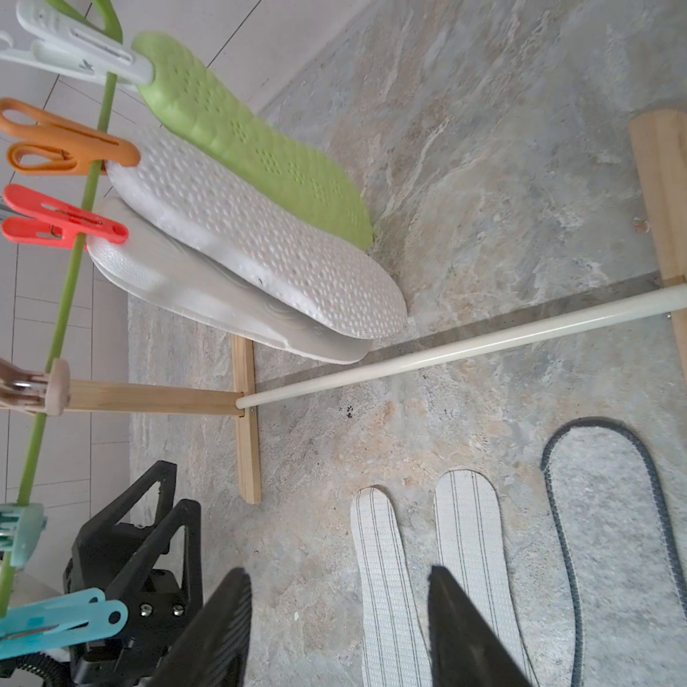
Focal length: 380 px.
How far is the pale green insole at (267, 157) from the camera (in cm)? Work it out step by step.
Real span ≈ 20.7 cm
Endpoints: (155, 71), (371, 237)
Span in the image = √((371 - 155)² + (237 - 71)²) = 272 px
Depth = focal length × real span / span in the image = 380 × 20.7 / 272 = 28.9 cm
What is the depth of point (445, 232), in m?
0.339
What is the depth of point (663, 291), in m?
0.225
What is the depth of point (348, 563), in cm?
38.2
